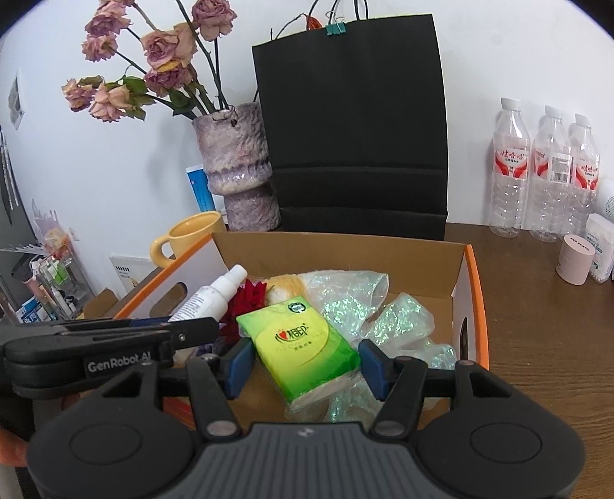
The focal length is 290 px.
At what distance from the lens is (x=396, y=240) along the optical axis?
0.287 m

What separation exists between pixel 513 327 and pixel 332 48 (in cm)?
38.9

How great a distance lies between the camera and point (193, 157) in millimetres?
602

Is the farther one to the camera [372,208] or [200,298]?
[372,208]

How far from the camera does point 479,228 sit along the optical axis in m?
0.421

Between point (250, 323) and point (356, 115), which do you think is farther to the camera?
point (356, 115)

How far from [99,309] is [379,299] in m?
1.416

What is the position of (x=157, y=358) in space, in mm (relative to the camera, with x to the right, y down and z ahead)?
(-72, 39, 120)

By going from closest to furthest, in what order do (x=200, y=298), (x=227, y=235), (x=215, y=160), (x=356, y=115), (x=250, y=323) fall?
(x=250, y=323) < (x=200, y=298) < (x=356, y=115) < (x=227, y=235) < (x=215, y=160)

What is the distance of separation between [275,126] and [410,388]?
1.279ft

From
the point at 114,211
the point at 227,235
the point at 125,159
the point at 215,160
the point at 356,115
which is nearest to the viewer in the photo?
the point at 356,115

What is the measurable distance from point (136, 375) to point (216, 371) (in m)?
0.030

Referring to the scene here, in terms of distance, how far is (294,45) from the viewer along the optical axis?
285 mm

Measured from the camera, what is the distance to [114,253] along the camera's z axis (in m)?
1.032

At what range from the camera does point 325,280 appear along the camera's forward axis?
0.251m

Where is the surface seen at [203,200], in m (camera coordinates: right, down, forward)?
(-0.209, -0.155, 0.534)

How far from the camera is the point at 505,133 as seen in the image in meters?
0.305

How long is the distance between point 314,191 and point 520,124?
0.341m

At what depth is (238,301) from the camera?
234 millimetres

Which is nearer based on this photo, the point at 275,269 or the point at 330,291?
the point at 330,291

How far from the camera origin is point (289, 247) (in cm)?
34.6

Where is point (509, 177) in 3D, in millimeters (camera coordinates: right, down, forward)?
(302, -148, 329)

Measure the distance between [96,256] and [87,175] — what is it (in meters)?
0.481
